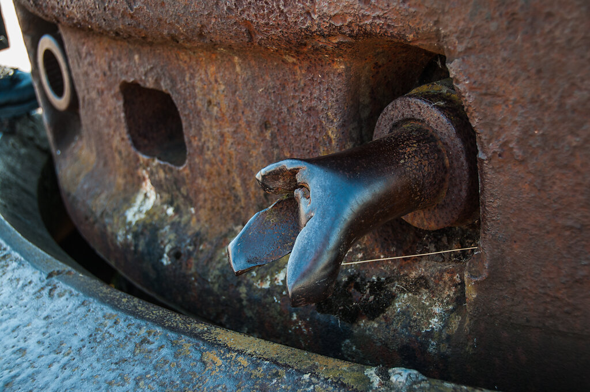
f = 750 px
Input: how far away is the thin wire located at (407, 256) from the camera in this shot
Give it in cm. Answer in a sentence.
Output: The range from the camera to the thin wire located at (407, 256) is 75.6 centimetres.
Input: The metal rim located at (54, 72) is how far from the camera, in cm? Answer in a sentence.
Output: From the lens, the metal rim located at (54, 72) is about 122.7 centimetres away.
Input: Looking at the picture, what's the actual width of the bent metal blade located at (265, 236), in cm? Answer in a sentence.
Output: To fit around the bent metal blade located at (265, 236), the fingers should spread 4.4 centimetres.
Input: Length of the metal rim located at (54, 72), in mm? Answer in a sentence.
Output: Physically, the metal rim located at (54, 72) is about 120 millimetres in length.
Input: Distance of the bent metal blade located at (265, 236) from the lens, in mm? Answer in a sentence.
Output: In this image, the depth of the bent metal blade located at (265, 236) is roughly 672 millimetres.
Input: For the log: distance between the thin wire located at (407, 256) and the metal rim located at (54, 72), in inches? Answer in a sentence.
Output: The estimated distance from the metal rim located at (54, 72) to the thin wire located at (407, 256) is 29.1 inches.
